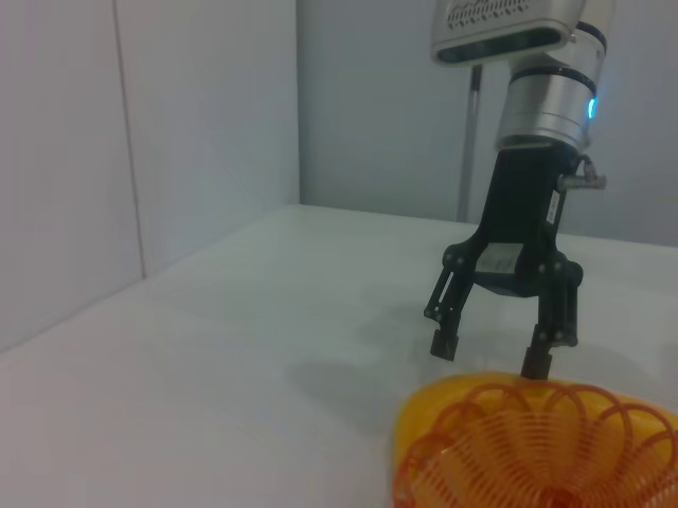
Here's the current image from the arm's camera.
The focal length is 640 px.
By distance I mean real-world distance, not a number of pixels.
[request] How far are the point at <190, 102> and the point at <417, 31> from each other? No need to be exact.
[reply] It comes to 13 in.
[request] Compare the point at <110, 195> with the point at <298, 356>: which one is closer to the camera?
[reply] Pretty sure it's the point at <298, 356>.
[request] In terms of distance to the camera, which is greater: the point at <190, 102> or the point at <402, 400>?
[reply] The point at <190, 102> is further away.
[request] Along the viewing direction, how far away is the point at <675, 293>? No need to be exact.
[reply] Depth: 25 in.
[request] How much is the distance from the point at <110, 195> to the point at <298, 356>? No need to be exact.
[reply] My estimate is 9 in.
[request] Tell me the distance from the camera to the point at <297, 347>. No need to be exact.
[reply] Around 20 in.
